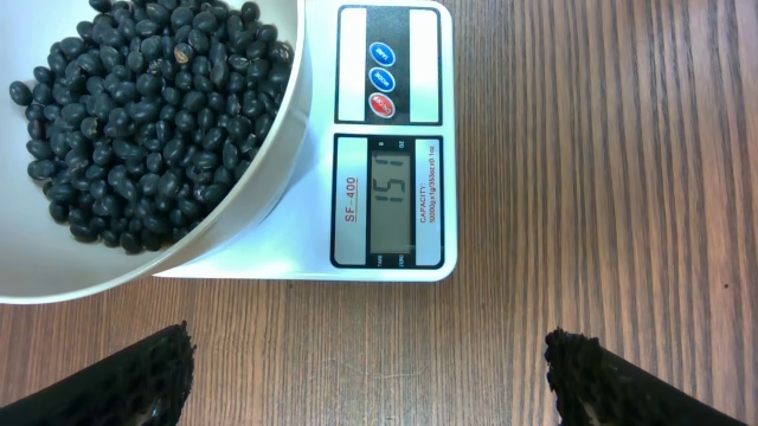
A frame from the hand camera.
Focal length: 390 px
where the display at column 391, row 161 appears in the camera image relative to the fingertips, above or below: above
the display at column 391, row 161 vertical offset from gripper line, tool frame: 0.4 inches up
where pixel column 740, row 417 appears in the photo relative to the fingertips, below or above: below
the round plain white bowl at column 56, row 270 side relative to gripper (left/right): left
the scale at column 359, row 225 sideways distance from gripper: 0.4 inches left
